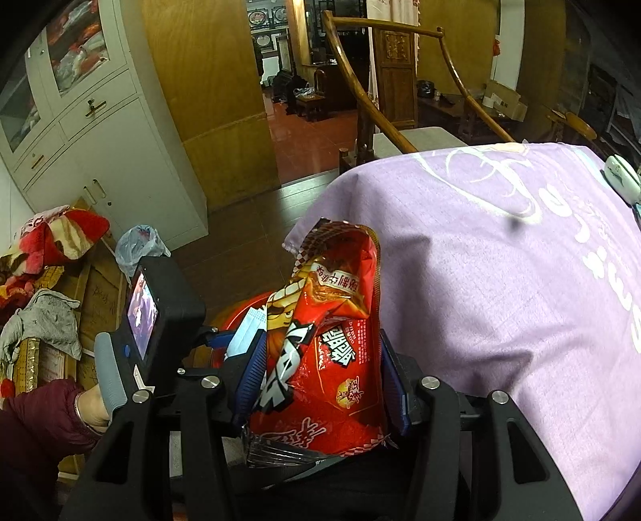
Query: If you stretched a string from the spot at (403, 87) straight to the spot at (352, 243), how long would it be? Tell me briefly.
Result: It's about 967 mm.
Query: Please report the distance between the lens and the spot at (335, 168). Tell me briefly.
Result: I'd say 1834 mm.
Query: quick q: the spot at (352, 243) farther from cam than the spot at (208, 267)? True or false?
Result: False
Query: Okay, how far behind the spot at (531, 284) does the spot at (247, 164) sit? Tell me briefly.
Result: Roughly 1288 mm.
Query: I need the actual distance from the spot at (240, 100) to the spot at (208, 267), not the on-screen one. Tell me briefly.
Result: About 958 mm, straight-line.
